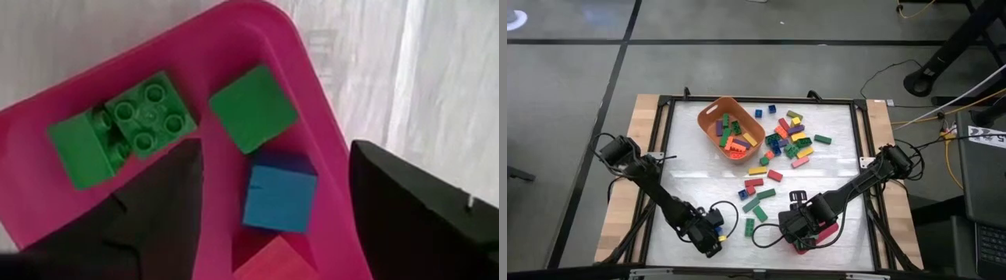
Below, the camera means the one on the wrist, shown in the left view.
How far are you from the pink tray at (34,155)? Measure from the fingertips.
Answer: 15.5 cm
